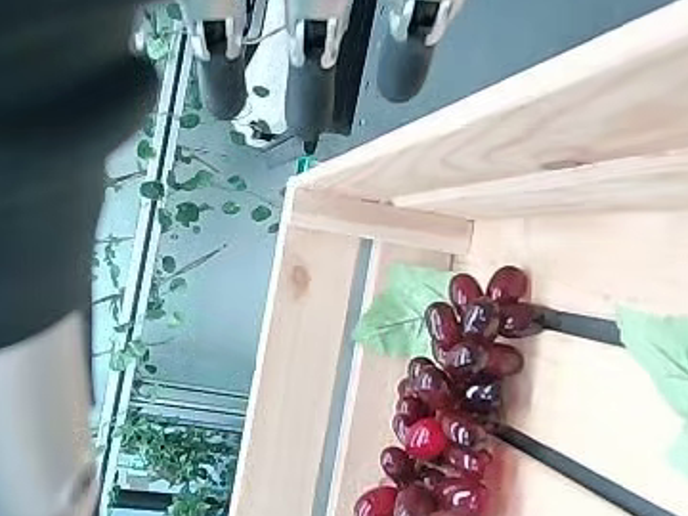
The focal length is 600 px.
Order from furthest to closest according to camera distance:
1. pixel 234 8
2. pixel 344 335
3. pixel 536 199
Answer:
pixel 344 335 → pixel 536 199 → pixel 234 8

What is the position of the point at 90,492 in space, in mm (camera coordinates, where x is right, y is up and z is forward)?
(-33, -31, 74)

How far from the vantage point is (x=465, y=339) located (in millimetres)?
347

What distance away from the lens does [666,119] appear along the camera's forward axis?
16.4 centimetres

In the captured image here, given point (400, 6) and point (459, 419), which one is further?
point (459, 419)

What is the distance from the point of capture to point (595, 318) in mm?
318

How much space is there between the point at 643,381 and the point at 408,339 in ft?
0.551

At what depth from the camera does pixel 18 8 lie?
0.045 metres

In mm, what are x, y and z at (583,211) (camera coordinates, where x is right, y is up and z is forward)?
(115, 23, 325)

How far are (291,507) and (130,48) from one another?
403 millimetres

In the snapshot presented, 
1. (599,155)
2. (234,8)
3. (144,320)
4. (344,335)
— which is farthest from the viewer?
(144,320)

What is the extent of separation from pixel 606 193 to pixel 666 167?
0.179 ft

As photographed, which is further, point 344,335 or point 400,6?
point 344,335

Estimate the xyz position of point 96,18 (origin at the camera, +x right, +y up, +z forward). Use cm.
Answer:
(-2.2, 2.2, 5.1)

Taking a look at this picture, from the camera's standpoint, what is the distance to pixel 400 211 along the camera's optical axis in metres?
0.424

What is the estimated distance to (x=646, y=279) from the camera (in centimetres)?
29.3

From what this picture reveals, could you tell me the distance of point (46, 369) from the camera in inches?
2.42

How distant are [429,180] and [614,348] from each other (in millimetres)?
112

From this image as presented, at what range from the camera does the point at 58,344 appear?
0.202 ft

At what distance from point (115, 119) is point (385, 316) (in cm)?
38.3

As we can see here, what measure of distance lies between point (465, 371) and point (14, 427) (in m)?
0.298

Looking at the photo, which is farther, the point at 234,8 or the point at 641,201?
the point at 641,201

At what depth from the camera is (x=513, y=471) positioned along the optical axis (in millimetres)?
350
